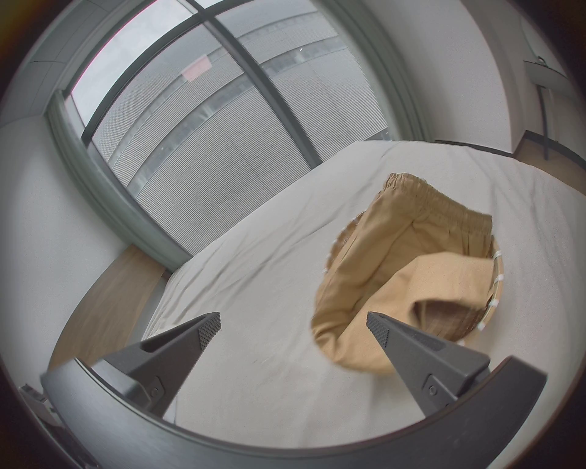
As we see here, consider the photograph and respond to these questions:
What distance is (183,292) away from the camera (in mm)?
774

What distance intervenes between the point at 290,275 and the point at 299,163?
0.99 meters

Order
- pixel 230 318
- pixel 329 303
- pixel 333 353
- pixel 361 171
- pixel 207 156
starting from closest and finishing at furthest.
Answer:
pixel 333 353 < pixel 329 303 < pixel 230 318 < pixel 361 171 < pixel 207 156

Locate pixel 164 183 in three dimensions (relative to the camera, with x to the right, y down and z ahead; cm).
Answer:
(-100.5, -40.9, 99.7)

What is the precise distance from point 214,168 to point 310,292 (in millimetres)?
1117

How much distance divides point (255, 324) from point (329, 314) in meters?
0.26

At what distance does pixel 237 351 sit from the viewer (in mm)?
326

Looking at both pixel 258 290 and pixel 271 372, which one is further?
pixel 258 290

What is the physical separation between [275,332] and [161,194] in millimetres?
1353

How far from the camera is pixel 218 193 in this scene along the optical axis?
111.8 cm

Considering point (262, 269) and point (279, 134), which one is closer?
point (262, 269)

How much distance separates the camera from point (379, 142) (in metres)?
0.77

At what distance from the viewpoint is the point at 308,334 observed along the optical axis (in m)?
0.28

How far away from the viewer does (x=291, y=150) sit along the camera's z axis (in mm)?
1105

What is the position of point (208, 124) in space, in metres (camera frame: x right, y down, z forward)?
(-0.599, -0.790, 0.902)

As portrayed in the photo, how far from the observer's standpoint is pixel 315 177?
886 millimetres

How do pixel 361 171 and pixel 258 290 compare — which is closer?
pixel 258 290

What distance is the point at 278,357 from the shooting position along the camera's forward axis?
0.27 meters

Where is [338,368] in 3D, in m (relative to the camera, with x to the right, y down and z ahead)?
(0.073, 0.212, 0.199)

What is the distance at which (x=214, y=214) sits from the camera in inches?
46.08

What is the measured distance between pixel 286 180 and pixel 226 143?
0.52 m

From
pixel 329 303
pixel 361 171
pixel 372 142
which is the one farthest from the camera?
pixel 372 142

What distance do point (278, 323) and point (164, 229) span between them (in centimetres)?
137.7
